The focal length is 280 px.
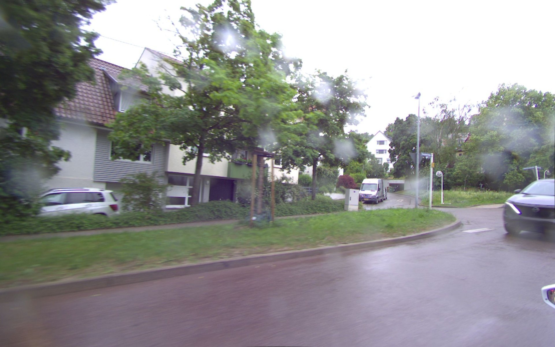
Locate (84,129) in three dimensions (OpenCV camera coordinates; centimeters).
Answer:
(-988, -226, 1442)

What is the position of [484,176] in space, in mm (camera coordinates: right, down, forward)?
(30960, 114, 43043)

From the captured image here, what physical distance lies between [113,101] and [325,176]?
2087 centimetres

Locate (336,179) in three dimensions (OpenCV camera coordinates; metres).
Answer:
(7.24, 0.49, 36.26)

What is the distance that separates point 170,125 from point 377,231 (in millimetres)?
8090

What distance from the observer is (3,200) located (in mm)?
8249

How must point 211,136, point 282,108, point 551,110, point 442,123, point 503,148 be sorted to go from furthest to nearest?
point 442,123
point 503,148
point 551,110
point 211,136
point 282,108

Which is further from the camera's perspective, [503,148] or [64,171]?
[503,148]

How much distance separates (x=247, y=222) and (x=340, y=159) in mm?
11560

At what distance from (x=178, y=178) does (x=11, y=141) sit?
13311 mm

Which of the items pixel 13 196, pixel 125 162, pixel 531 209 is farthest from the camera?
pixel 125 162

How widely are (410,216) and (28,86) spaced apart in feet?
38.8

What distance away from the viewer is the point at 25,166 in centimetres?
867

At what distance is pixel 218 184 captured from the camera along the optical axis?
21.2m

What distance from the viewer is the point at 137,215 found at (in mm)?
10022

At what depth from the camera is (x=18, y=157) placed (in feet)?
28.0

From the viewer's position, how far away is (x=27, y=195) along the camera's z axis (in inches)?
333

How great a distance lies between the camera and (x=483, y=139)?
34361 millimetres

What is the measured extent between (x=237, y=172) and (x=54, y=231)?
42.9 feet

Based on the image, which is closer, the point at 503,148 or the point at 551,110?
the point at 551,110

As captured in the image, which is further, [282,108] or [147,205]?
[147,205]

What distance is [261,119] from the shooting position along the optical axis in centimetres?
762

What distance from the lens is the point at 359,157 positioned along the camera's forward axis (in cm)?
1602
